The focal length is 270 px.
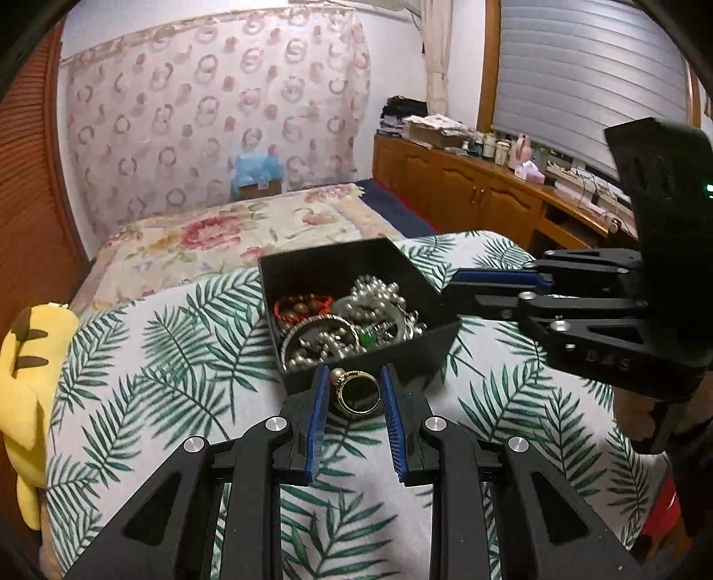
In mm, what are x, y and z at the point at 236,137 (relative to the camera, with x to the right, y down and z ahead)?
(-843, -1178, 1547)

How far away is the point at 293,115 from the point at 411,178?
38.63 inches

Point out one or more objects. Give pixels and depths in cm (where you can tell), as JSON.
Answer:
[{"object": "round bangle", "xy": [321, 335]}, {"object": "gold ring", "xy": [357, 391]}, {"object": "black box", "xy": [311, 263], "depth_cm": 25.3}, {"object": "leaf-print cover", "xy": [178, 357], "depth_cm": 20.9}]

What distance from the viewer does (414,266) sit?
0.756 ft

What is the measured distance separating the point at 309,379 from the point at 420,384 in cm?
9.7

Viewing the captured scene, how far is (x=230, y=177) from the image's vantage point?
170.0cm

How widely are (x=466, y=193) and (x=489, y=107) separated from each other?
2.662 feet

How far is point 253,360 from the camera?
8.50 inches

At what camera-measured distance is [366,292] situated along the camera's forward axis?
0.244m

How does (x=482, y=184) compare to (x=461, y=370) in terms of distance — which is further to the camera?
(x=482, y=184)

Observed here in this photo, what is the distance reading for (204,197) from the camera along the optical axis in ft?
5.503

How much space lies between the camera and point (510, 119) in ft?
4.337

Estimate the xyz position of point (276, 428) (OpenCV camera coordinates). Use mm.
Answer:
(-24, 38, 75)

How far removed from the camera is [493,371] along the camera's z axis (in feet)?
0.718

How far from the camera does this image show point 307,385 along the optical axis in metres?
0.159

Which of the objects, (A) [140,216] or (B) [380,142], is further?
(B) [380,142]

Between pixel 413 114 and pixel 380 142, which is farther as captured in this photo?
pixel 380 142

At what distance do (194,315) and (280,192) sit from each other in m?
1.690
